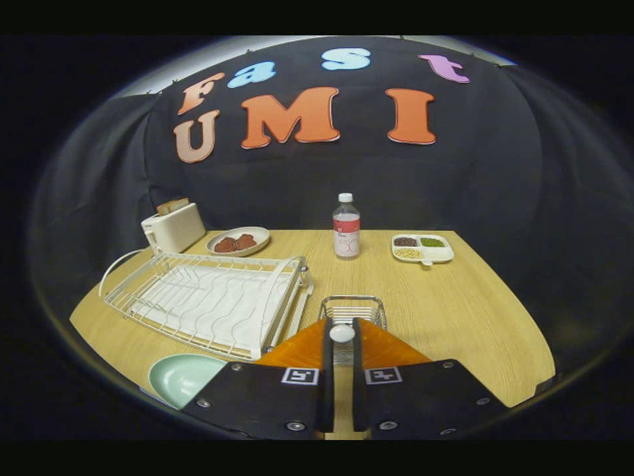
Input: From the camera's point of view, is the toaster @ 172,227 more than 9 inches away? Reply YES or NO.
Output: YES.
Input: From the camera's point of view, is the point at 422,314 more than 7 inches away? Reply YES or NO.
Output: YES.
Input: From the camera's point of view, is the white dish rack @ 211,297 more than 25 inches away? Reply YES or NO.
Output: NO.
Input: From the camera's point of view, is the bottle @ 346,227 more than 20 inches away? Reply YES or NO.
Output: NO.
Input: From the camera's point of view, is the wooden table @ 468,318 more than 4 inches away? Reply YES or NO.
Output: YES.
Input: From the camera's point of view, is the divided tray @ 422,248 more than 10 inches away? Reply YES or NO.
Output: YES.
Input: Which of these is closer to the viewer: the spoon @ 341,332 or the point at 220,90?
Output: spoon @ 341,332
